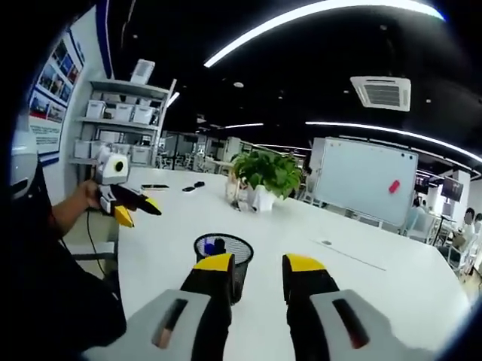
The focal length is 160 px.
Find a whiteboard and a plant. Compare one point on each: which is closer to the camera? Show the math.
Whiteboard: at (358, 172), depth ≈ 112.4 cm
Plant: at (273, 171), depth ≈ 71.5 cm
Compare the depths: 71.5 < 112.4
Closer: plant
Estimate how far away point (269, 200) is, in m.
0.815
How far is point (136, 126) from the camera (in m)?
1.713
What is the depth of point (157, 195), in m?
0.675
